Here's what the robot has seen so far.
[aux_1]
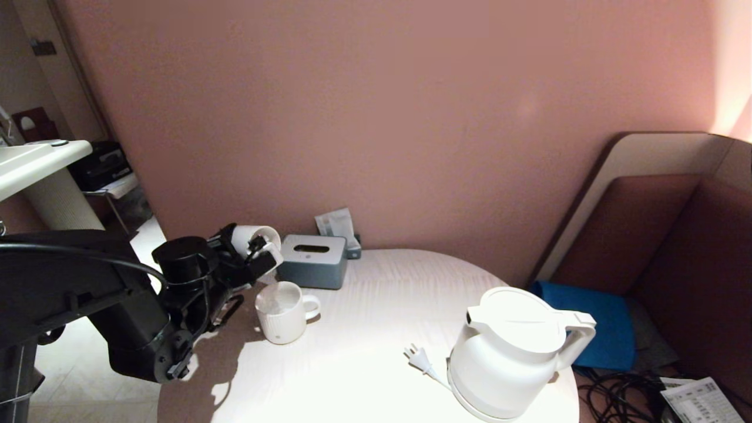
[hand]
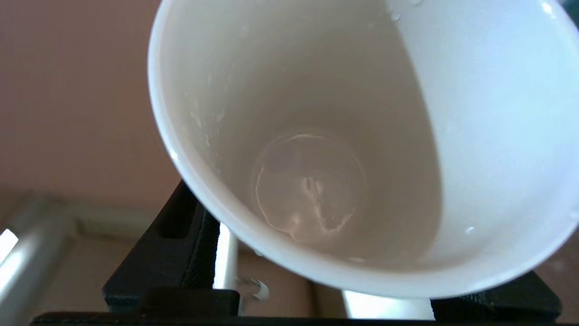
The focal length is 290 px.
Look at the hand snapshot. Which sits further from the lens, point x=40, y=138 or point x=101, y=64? Farther: point x=40, y=138
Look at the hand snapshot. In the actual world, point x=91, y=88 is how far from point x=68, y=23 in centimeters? My estimate is 6.5 cm.
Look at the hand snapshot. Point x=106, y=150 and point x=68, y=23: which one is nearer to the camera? It looks like point x=68, y=23 is nearer.
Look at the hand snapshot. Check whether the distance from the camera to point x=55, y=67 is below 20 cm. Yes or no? No.
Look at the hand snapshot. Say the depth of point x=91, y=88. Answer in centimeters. About 31.4 cm.
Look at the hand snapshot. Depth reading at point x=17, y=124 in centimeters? About 32.8 cm.
